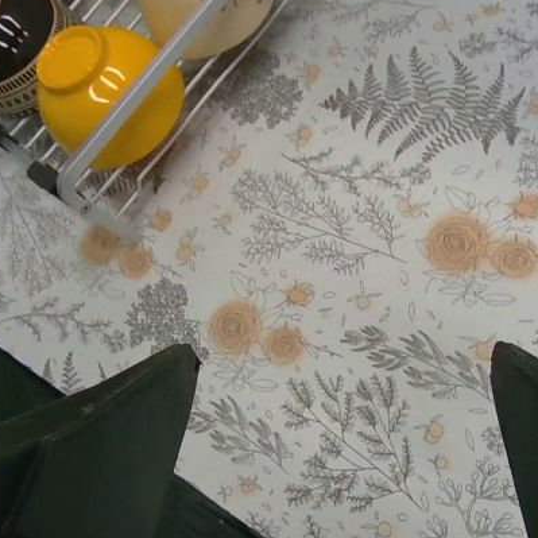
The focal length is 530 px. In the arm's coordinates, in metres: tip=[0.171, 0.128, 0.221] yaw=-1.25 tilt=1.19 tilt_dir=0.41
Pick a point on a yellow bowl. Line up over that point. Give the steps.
Yellow bowl: pixel (86, 65)
Spot straight below the gripper: (419, 412)
Offset right in the image ≈ -0.204 m
Offset up in the image ≈ 0.223 m
Image right, in the arm's axes = (cos(yaw), sin(yaw)) = (cos(-1.25), sin(-1.25)) = (0.315, -0.949)
Image up, in the arm's axes = (-sin(yaw), cos(yaw)) = (0.949, 0.315)
Move = offset right × image right + offset up × image up = -0.204 × (0.315, -0.949) + 0.223 × (0.949, 0.315) = (0.147, 0.264) m
New position = tip + move = (0.171, 0.128) + (0.147, 0.264) = (0.318, 0.392) m
Length of the move = √(0.147² + 0.264²) = 0.302 m
Lined up before the move (within 0.02 m)? 0.302 ≥ 0.02, so no
